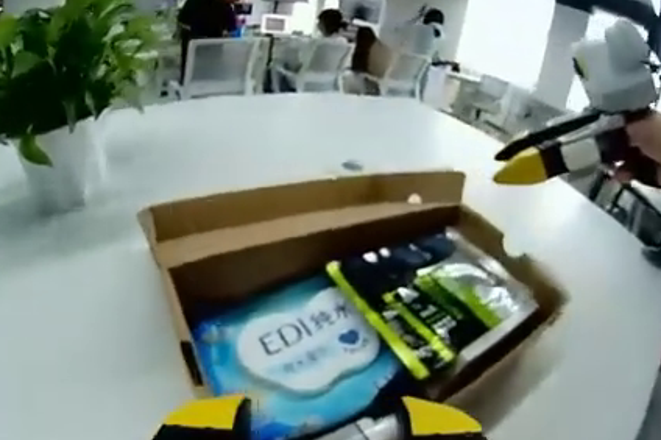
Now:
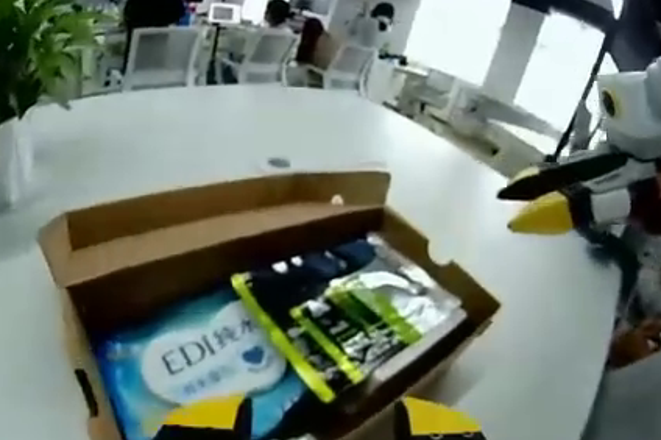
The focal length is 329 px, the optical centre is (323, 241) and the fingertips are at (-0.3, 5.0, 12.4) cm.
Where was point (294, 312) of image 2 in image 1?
[387, 297]
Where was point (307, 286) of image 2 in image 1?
[397, 274]
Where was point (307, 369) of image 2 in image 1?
[403, 347]
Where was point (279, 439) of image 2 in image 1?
[371, 416]
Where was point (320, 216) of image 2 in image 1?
[402, 211]
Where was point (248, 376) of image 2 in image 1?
[344, 356]
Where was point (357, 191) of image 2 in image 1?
[434, 190]
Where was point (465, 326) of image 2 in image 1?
[537, 316]
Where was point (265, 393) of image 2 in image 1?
[359, 372]
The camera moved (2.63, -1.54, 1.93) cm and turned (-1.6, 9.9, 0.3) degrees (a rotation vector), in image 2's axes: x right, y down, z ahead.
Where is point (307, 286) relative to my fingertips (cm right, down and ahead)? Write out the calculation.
Match in image 1: (397, 274)
Lens distortion: small
With the camera's turn undone = (397, 274) rotated by (1.6, -9.9, -0.3) degrees = (339, 264)
Disparity in x = 339 − 307 = 32 px
Pixels from centre = 339 − 323 = 16 px
Depth = (focal length × move right − pixels from centre × move ahead) / disparity = (329 × 2.63 − 16 × 1.93) / 32 = (865.27 − 30.88) / 32 = 834.39 / 32 = 26.1 cm
Right of the camera = (x − centre x) × depth / focal length = (307 − 323) × 26.1 / 329 = -1.3 cm
Down from the camera = (y − centre y) × depth / focal length = (286 − 241) × 26.1 / 329 = 3.6 cm
From the fingertips = (right, down, depth) − fingertips = (-1.3, 3.6, 26.1) − (-0.3, 5.0, 12.4) = (-1.0, -1.4, 13.7) cm
Between the fingers? no
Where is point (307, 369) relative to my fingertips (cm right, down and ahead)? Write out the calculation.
Match in image 1: (403, 347)
Lens distortion: too large to triangulate
Depth by eye ≈ 19.4 cm
Right of the camera ≈ -1.0 cm
Down from the camera ≈ 8.0 cm
From the fingertips = (right, down, depth) − fingertips = (-1.0, 8.0, 19.4) − (-0.3, 5.0, 12.4) = (-0.7, 3.0, 7.0) cm
Between the fingers? no
